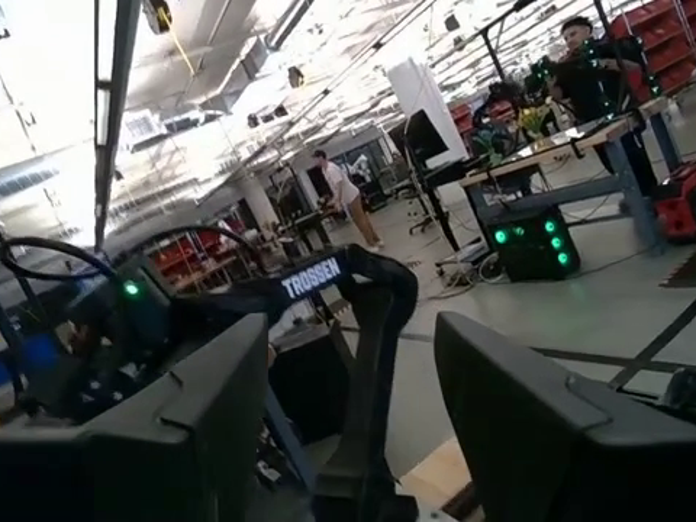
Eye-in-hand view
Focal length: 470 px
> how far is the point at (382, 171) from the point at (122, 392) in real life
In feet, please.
about 17.5 feet
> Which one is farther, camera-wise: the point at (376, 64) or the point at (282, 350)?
the point at (376, 64)
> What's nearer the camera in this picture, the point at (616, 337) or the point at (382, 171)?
the point at (616, 337)
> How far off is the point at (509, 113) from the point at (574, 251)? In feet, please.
about 3.8 feet
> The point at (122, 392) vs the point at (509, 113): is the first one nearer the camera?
yep
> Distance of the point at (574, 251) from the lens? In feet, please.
about 11.2 feet
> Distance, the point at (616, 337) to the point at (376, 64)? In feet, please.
about 12.6 feet
